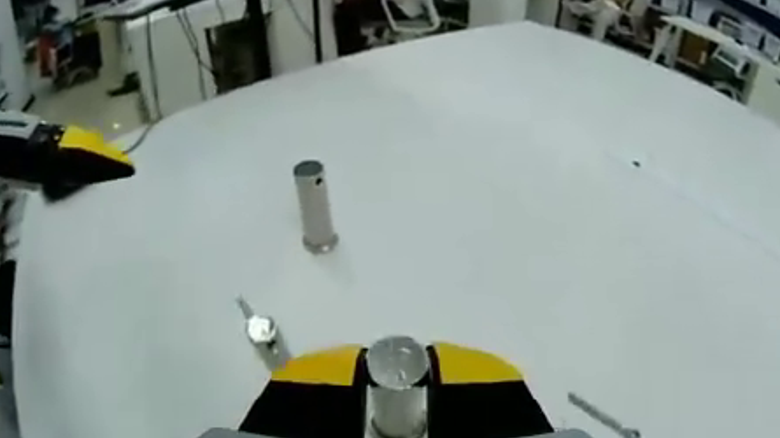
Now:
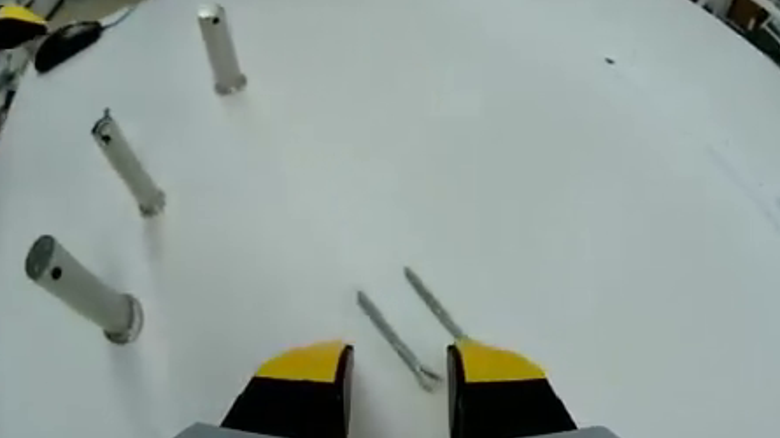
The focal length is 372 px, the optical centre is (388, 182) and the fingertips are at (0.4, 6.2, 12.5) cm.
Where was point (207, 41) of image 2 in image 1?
[302, 199]
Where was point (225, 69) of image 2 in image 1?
[319, 228]
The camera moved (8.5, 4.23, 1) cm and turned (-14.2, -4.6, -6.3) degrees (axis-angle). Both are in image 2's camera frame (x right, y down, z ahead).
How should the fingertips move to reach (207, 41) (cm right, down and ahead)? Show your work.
Same point in image 1: (302, 199)
Lens distortion: too large to triangulate
Depth by eye ~ 21.6 cm
Right of the camera ~ -12.2 cm
Down from the camera ~ -9.5 cm
Offset = (right, down, depth) - fingertips = (-12.2, -9.5, 21.6) - (0.4, 6.2, 12.5) = (-12.6, -15.7, 9.1) cm
Would closing now pinch that exact spot? no
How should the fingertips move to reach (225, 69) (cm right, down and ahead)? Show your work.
Same point in image 1: (319, 228)
Lens distortion: too large to triangulate
Depth by eye ~ 23.3 cm
Right of the camera ~ -11.4 cm
Down from the camera ~ -7.9 cm
Offset = (right, down, depth) - fingertips = (-11.4, -7.9, 23.3) - (0.4, 6.2, 12.5) = (-11.8, -14.1, 10.8) cm
Would closing now pinch that exact spot? no
